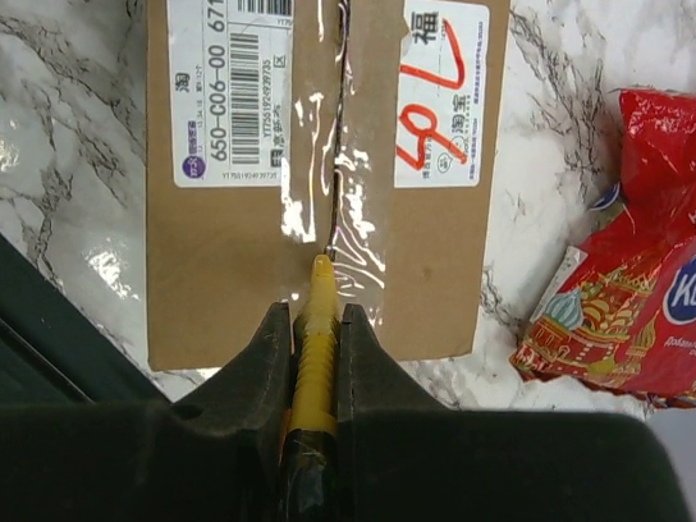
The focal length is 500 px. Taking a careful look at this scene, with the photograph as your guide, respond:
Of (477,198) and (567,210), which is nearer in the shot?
(477,198)

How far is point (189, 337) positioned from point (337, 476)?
13.4 cm

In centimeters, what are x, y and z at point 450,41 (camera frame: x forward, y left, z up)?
(20.6, -4.3, 9.1)

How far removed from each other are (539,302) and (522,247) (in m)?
0.041

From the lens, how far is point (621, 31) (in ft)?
1.137

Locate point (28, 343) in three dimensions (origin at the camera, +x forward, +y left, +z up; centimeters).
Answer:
(26.6, 17.1, -4.4)

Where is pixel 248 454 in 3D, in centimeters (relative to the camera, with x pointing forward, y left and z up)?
(6.1, 1.2, -2.3)

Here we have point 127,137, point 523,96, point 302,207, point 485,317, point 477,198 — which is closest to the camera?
point 302,207

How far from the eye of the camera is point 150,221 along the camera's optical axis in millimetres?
184

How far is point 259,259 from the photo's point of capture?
20.0 cm

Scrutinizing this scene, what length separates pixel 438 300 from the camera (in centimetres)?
23.3

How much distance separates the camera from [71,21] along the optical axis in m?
0.238

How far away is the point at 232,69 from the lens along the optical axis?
0.180 m

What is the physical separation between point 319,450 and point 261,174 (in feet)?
0.430

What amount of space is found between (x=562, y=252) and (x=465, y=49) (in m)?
0.214

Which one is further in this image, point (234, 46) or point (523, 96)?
point (523, 96)

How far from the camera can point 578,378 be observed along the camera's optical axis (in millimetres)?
358

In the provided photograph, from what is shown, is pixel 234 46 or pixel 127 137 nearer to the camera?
pixel 234 46

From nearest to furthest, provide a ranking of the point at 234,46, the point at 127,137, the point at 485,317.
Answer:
the point at 234,46 → the point at 127,137 → the point at 485,317

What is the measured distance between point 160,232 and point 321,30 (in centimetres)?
9.7

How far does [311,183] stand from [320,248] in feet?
0.089

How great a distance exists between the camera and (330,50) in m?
0.190

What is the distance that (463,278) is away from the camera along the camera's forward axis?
235 millimetres
